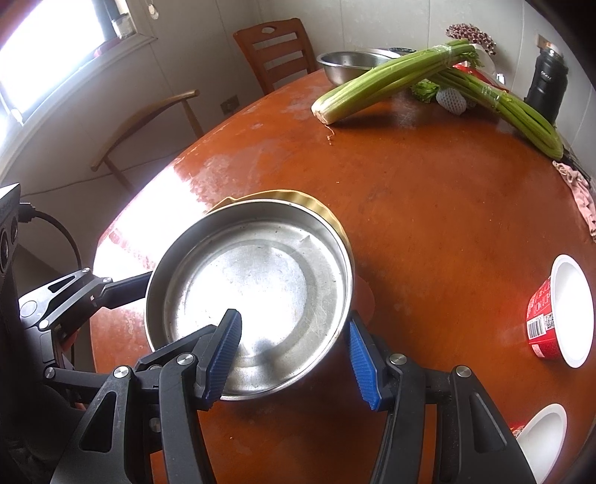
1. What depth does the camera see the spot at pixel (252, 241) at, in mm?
Estimated at 167mm.
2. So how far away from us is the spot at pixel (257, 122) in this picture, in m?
0.323m, roughly.
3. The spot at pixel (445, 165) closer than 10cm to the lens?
no
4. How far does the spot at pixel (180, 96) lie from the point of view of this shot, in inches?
Its depth is about 24.6in.
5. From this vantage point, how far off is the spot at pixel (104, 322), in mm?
That's 190mm.
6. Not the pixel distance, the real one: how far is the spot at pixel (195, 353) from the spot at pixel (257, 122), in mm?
I get 351mm.
